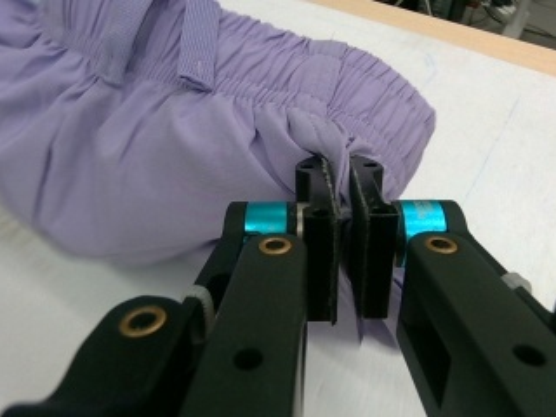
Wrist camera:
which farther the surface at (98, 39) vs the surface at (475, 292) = surface at (98, 39)
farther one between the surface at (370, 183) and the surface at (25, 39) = surface at (25, 39)
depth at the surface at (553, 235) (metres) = 0.217
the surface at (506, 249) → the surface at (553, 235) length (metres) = 0.033
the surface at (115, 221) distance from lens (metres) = 0.176
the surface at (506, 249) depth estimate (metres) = 0.215
